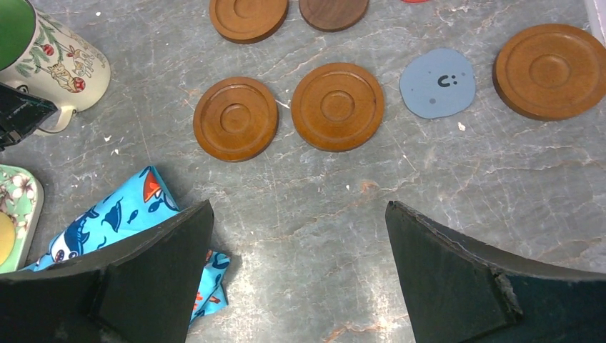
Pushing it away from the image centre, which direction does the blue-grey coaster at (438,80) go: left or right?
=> right
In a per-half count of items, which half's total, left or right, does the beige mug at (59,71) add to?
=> left
